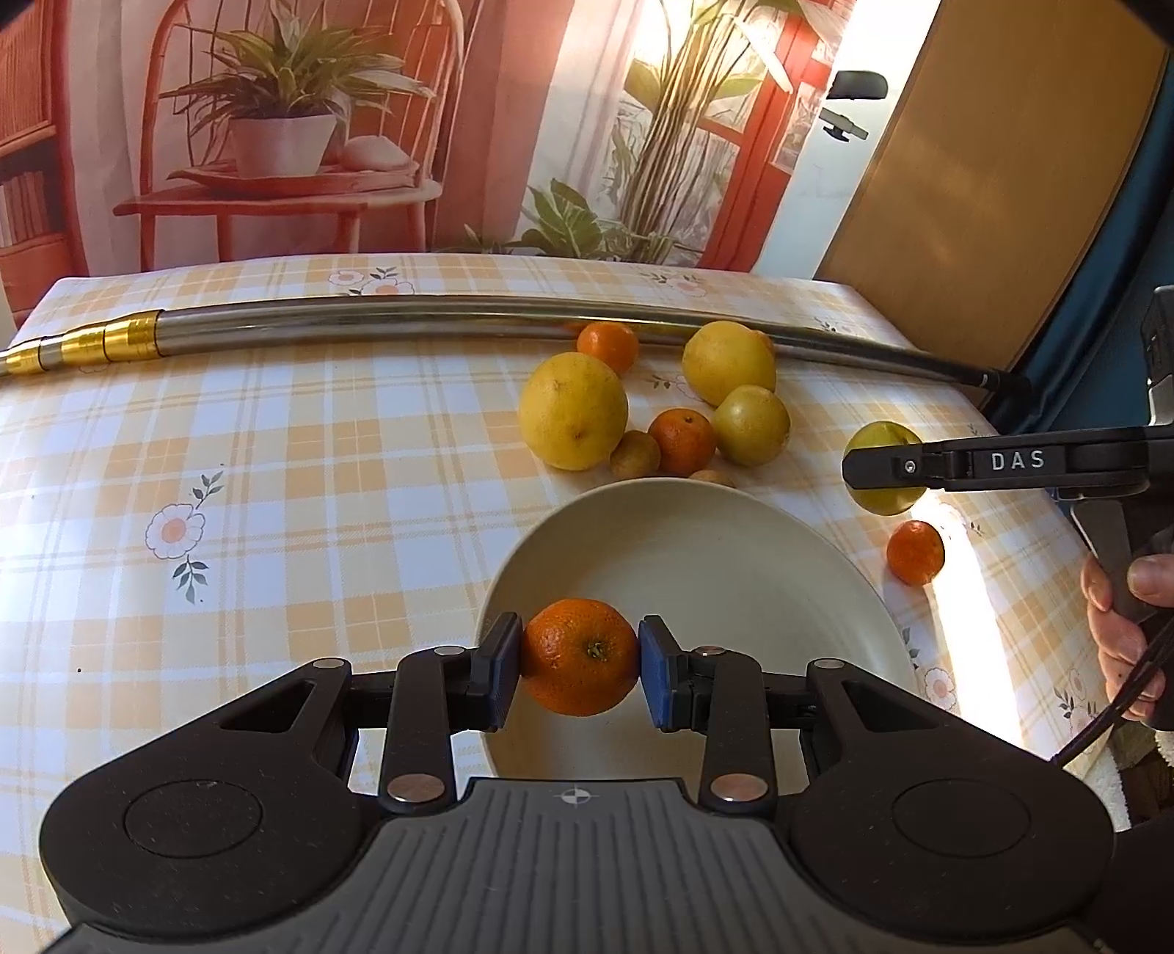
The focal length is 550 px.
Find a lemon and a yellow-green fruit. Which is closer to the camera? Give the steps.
Lemon: at (752, 422), depth: about 29.2 cm
Yellow-green fruit: at (572, 409), depth: about 24.4 cm
Compare the depths: 24.4 < 29.2
Closer: yellow-green fruit
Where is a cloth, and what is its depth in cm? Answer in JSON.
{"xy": [210, 525], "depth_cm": 20.7}
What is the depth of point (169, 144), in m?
0.432
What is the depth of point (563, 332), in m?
0.345
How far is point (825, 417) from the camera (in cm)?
38.3
